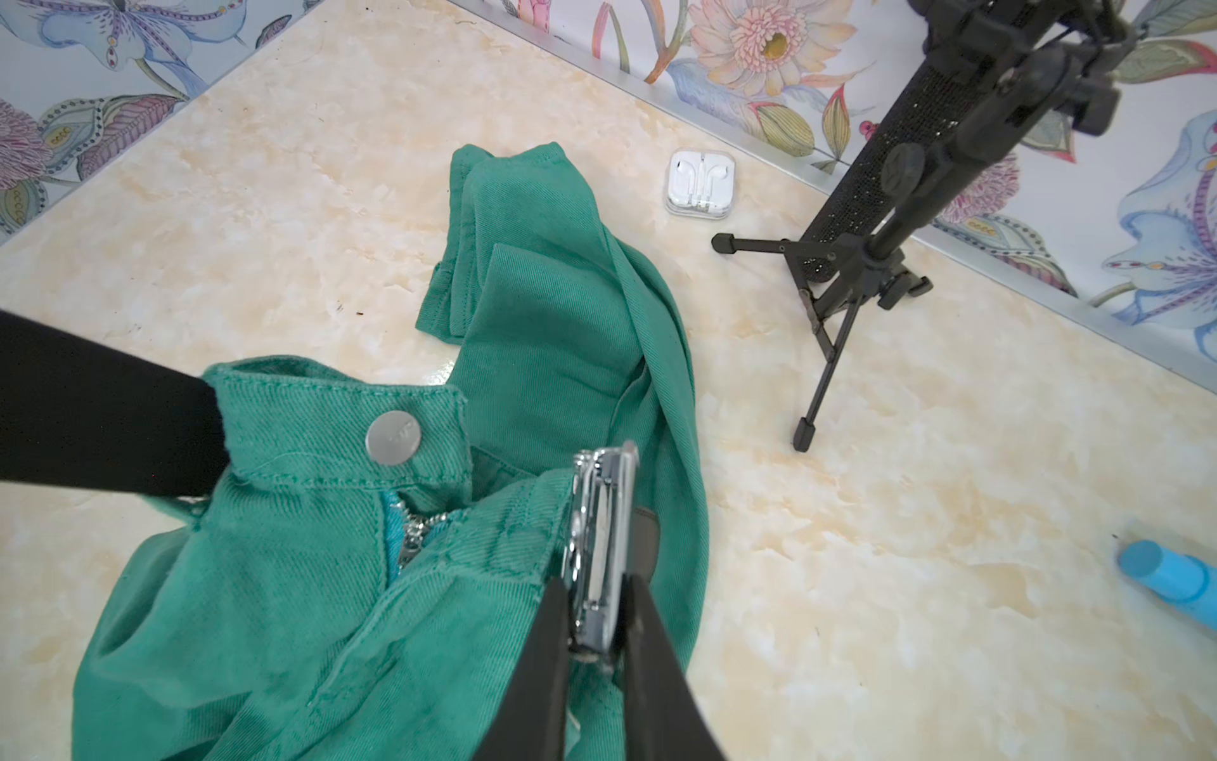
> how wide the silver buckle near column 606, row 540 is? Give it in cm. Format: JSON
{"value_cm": 1.4}
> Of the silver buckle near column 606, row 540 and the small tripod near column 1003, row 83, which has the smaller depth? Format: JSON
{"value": "silver buckle"}
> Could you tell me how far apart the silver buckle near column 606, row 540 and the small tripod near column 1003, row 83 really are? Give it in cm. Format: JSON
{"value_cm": 22.5}
